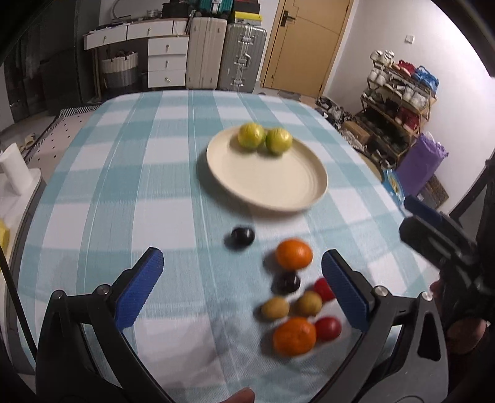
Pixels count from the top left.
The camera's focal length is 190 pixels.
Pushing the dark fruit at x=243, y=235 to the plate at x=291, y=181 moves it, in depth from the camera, farther
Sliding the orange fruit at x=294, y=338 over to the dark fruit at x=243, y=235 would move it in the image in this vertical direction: up.
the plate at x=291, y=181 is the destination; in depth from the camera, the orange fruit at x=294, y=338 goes farther
